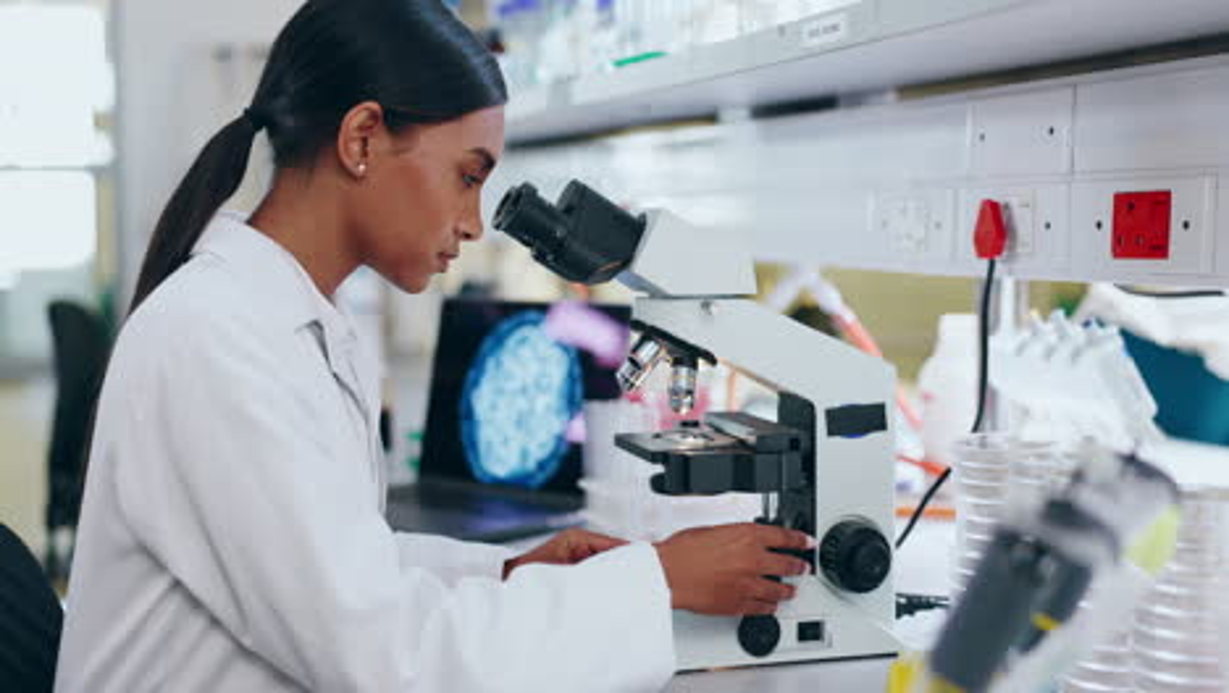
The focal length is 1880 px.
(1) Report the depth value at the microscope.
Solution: 1.53 m
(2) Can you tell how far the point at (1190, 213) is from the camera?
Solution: 1.60 m
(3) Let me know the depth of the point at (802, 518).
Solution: 1.56 m
